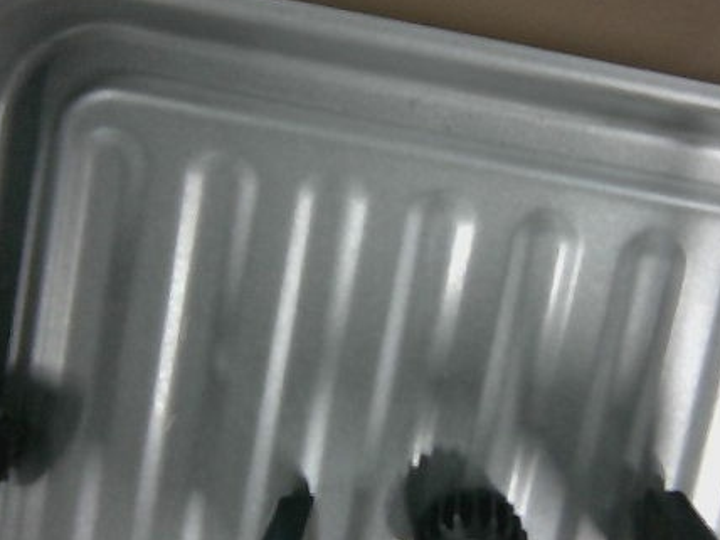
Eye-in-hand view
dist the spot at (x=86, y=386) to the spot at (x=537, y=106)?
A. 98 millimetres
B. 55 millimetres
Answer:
A. 98 millimetres
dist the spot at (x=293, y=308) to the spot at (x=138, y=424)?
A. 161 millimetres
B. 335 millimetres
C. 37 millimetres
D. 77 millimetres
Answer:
C. 37 millimetres
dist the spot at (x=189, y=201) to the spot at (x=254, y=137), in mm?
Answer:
17 millimetres
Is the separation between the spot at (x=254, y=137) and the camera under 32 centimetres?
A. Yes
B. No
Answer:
A. Yes
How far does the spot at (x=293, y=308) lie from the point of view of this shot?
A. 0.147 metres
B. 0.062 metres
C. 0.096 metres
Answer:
A. 0.147 metres
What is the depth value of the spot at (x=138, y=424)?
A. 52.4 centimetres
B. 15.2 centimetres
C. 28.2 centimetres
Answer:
B. 15.2 centimetres
